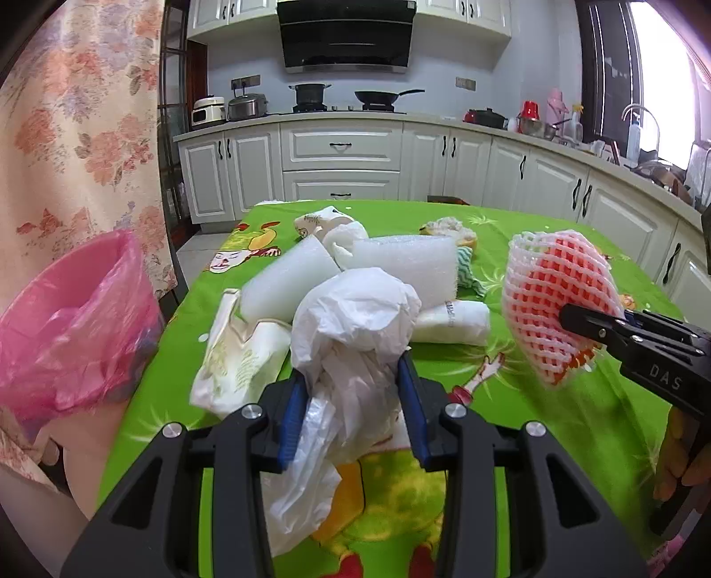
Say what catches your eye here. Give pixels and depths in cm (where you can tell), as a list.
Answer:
- floral curtain [79, 110]
- crumpled white plastic bag [355, 324]: 10.1 cm
- green tablecloth [489, 241]: 36.6 cm
- white packet [453, 323]: 19.2 cm
- pink bag [75, 328]
- flat paper bag [239, 360]: 16.1 cm

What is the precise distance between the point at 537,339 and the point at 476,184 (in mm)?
1760

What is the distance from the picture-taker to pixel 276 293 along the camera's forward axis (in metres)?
0.205

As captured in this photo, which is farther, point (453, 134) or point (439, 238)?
point (453, 134)

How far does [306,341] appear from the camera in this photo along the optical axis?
10.3cm

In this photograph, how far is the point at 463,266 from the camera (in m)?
0.255

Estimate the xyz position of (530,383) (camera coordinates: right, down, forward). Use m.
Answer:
(0.139, 0.072, 0.174)

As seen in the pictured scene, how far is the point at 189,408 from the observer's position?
0.159 metres

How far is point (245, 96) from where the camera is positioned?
1472mm

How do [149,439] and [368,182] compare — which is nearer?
[149,439]

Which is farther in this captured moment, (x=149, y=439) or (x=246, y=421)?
(x=149, y=439)

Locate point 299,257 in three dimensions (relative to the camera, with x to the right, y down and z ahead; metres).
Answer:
(-0.043, -0.028, 0.212)

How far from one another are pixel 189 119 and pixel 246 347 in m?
2.313

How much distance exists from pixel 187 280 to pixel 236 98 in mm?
1312

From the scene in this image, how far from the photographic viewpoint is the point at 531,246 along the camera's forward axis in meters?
0.167

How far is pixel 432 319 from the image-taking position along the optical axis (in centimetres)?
19.6

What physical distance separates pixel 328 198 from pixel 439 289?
1.624 m

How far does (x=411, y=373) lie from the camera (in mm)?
98
